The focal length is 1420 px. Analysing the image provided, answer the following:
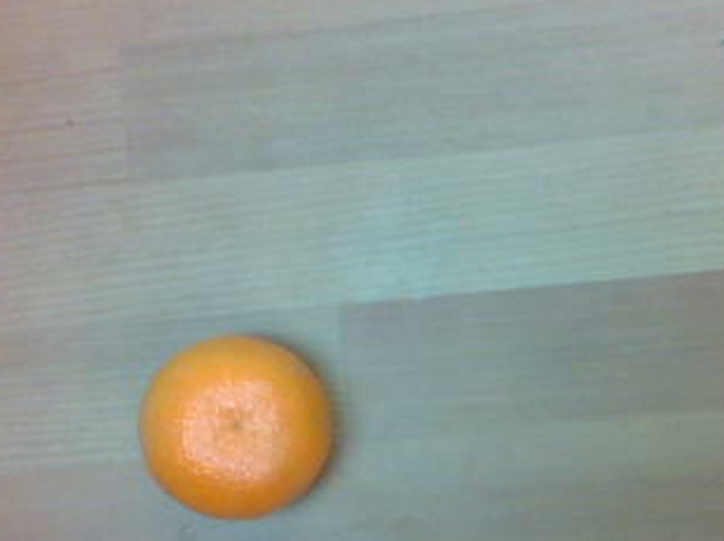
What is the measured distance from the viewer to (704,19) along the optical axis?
17.35 inches

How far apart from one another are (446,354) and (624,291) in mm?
58

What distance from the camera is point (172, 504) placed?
1.445 feet

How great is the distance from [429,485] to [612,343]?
72mm

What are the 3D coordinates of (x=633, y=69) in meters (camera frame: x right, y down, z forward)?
(0.084, -0.062, 0.441)

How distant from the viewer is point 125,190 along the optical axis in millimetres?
455

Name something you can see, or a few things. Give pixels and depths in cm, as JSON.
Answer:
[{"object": "tangerine", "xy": [237, 427], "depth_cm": 39.9}]

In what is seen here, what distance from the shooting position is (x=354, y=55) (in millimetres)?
452

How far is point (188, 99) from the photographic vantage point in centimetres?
45.6

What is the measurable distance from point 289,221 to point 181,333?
49 mm

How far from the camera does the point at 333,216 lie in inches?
17.58

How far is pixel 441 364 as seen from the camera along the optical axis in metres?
0.437

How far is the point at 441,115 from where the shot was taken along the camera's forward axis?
0.446 meters

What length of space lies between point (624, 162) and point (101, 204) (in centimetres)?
16.4

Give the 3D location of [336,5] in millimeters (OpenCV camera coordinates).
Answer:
(-8, -83, 454)
